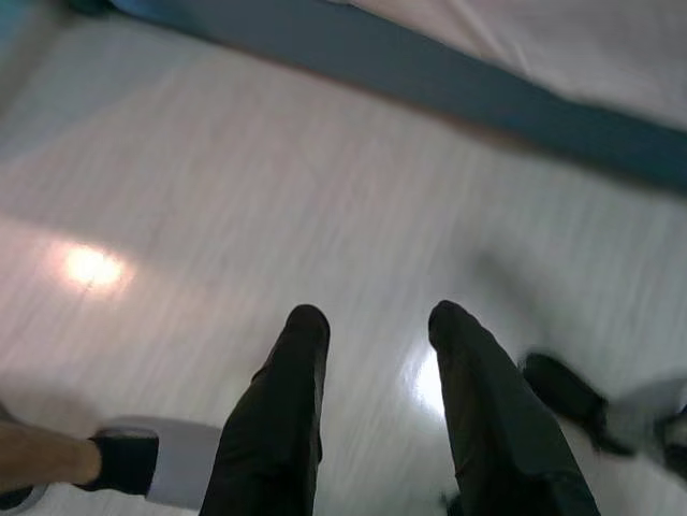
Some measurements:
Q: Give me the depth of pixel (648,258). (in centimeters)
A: Roughly 64.9 cm.
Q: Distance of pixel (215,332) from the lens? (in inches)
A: Depth: 27.4 in.
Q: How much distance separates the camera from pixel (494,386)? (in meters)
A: About 0.073 m from the camera.
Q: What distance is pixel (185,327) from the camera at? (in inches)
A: It's about 27.8 in away.
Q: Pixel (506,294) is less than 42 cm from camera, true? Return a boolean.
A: false
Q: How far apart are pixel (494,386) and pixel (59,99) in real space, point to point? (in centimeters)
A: About 107.9 cm.
